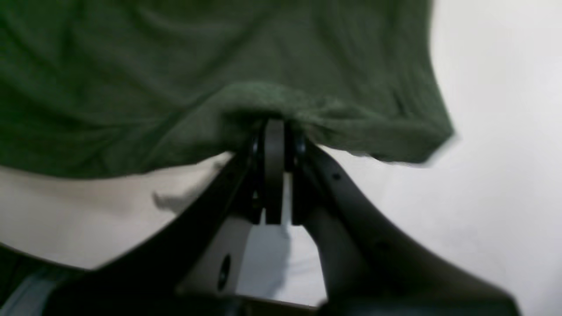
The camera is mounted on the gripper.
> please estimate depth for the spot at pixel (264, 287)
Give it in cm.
About 25.5 centimetres.
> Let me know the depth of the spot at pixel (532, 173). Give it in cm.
About 23.5 centimetres.
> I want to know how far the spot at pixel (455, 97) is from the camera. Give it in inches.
About 7.9 inches.
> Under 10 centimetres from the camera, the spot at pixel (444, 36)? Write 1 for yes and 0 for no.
0
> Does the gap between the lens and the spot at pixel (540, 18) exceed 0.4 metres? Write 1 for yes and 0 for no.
0
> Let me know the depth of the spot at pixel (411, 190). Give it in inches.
About 9.1 inches.
